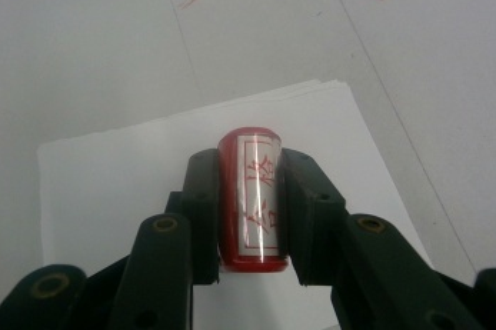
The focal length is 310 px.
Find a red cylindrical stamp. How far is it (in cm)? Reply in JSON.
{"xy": [252, 252], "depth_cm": 8.3}
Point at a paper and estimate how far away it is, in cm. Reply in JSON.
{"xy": [113, 170], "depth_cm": 13.7}
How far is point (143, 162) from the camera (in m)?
0.14
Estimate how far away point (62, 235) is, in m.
0.13
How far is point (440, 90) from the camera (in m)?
0.16
